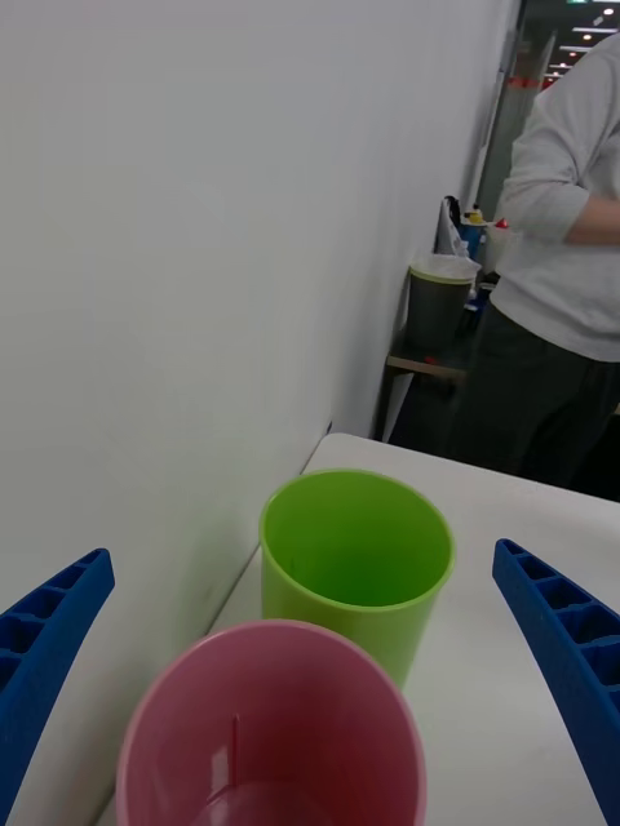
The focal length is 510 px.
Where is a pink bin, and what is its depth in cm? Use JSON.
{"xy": [261, 724], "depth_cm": 39.1}
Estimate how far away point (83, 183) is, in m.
0.255
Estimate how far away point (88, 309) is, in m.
0.279
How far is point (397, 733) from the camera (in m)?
0.300
